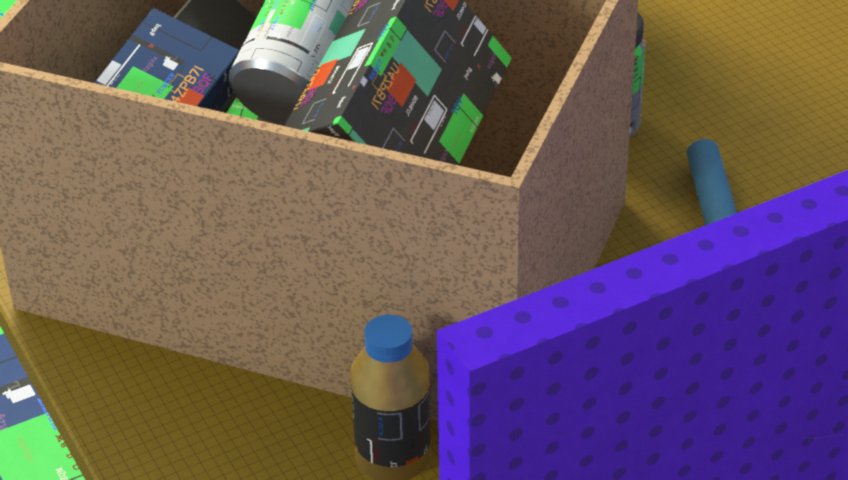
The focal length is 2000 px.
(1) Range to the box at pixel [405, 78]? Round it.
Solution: Roughly 129 cm
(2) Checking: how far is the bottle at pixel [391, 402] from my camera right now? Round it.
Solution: Roughly 126 cm
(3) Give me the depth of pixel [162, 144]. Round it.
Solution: Roughly 128 cm
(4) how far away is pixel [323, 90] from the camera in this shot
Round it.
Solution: Roughly 129 cm
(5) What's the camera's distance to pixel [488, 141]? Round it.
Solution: Roughly 152 cm
